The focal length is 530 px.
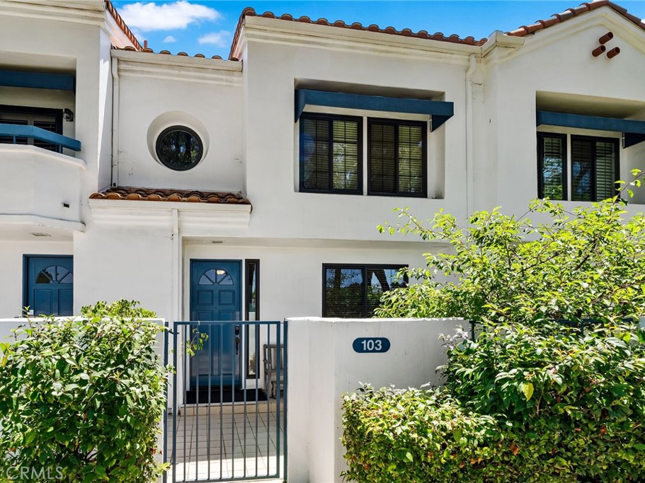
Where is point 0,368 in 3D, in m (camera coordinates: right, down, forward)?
(-2.71, 1.07, 4.49)

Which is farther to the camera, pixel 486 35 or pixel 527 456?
pixel 486 35

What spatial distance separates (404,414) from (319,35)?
7982 mm

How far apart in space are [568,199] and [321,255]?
5743 millimetres

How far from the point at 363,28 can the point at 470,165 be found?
3518 mm

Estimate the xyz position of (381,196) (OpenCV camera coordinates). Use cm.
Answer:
(120, -90, 1073)

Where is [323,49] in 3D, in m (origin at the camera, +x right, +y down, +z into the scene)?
(0.02, -3.81, 10.52)

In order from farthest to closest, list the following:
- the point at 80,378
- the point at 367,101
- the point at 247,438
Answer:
the point at 367,101
the point at 247,438
the point at 80,378

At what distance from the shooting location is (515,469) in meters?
4.51

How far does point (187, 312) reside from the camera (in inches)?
425

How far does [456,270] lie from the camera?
6358 mm

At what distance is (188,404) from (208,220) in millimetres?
3408

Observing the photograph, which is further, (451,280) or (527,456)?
(451,280)

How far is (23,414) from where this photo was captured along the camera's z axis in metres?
4.35

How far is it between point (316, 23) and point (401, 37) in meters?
1.73

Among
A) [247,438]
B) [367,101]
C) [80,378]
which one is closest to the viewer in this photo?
[80,378]

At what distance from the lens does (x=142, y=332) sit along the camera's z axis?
489 centimetres

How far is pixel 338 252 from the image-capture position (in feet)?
37.8

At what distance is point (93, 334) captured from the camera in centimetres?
475

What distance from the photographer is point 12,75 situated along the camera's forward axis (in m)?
9.78

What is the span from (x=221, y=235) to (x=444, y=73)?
224 inches

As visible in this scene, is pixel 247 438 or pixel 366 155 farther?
pixel 366 155

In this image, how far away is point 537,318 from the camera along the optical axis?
17.3 feet
